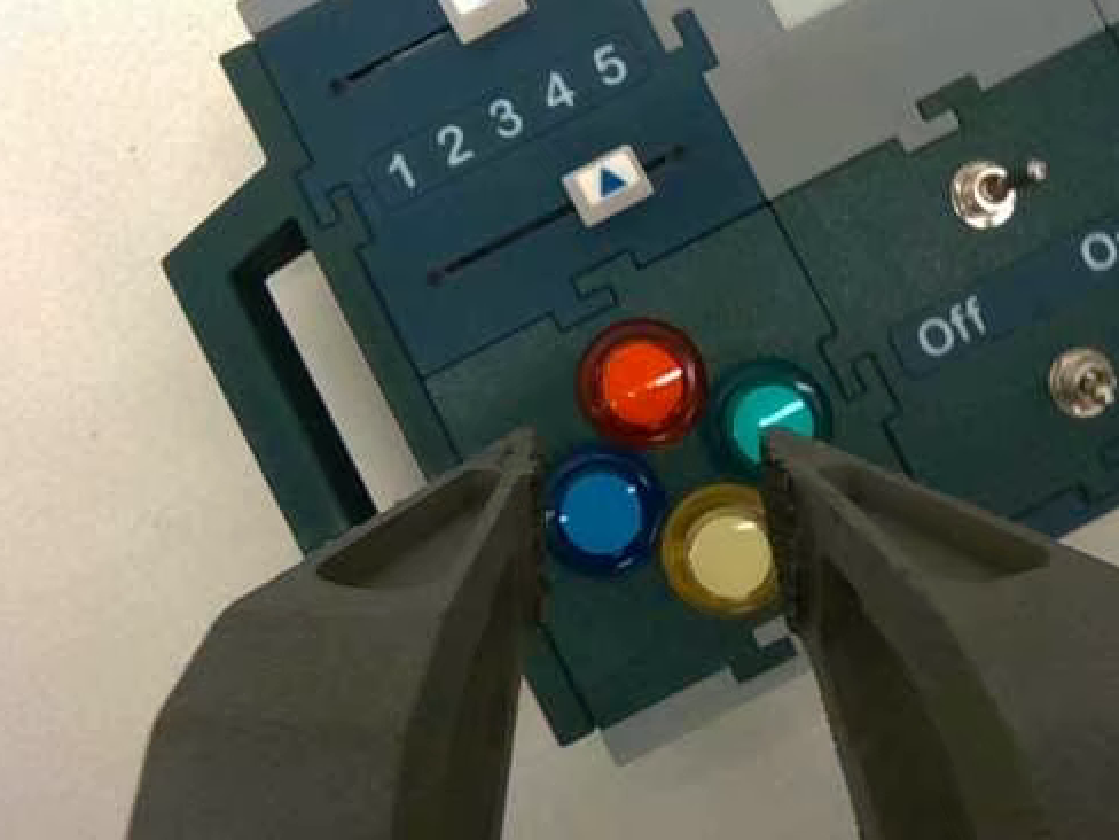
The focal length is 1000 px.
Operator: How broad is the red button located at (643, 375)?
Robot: around 3.1 cm
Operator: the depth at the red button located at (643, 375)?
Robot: around 24.5 cm
